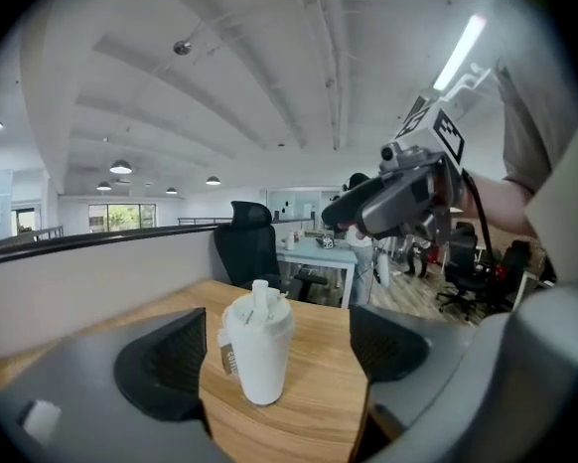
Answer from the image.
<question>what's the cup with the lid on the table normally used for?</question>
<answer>It's used to hold a drink and keep it from spilling.</answer>
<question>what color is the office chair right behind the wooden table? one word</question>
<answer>Black</answer>
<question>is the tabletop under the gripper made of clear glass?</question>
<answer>No, it looks like wood.</answer>
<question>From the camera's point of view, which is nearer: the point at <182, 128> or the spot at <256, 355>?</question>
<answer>The spot at <256, 355> is closer to the camera.</answer>
